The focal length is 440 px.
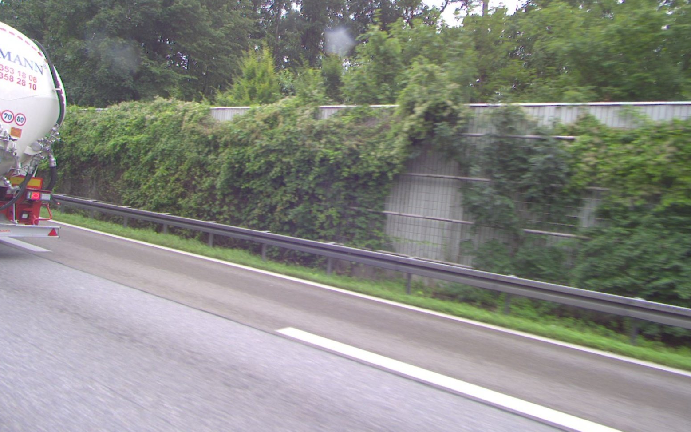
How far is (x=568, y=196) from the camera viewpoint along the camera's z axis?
9540 mm

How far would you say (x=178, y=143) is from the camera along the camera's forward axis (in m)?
14.7

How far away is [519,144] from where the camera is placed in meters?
10.0

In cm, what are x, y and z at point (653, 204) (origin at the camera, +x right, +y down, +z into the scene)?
(606, -22, 886)

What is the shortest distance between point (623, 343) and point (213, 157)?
458 inches

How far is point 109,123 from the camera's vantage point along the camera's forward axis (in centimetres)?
1660

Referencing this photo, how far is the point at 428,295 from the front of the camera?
10194mm

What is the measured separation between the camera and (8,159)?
6063 millimetres

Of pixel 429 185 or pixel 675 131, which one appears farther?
pixel 429 185

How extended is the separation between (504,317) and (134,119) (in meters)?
14.4

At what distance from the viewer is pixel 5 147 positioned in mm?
5999

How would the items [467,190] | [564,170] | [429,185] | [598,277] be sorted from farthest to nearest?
[429,185], [467,190], [564,170], [598,277]

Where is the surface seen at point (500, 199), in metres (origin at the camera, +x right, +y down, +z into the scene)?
(3.29, -0.34, 9.43)

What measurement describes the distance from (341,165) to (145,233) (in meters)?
6.62

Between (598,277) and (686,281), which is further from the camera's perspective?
(598,277)

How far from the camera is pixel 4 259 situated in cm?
709

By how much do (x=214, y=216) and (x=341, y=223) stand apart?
487 centimetres

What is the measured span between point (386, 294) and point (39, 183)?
6463 mm

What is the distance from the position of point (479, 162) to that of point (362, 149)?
294 centimetres

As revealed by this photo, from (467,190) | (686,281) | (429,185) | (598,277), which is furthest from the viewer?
(429,185)

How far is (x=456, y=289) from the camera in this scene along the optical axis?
9953mm

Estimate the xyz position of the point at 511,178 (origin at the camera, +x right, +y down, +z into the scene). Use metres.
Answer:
(3.72, -0.81, 9.95)

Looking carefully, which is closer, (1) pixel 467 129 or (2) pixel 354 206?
(1) pixel 467 129
